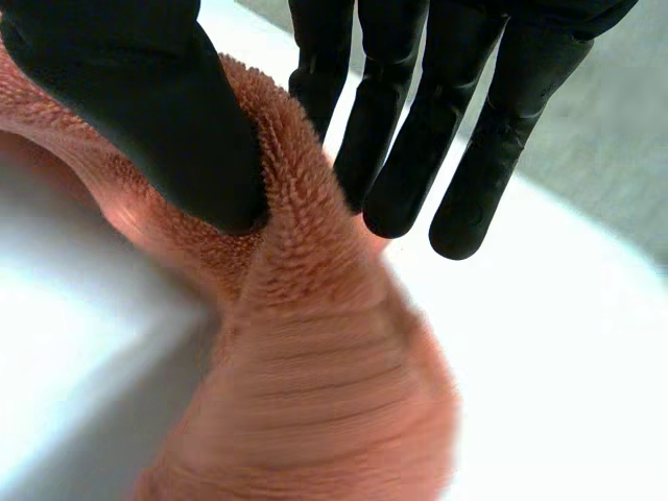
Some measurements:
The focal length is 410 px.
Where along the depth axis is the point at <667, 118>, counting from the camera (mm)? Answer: 535
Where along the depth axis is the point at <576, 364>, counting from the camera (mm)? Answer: 292
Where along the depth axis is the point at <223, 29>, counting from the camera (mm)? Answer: 534
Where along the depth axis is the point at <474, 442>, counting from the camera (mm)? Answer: 201
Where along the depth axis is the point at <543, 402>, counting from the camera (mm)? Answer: 245
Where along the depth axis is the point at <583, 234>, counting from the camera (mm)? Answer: 560
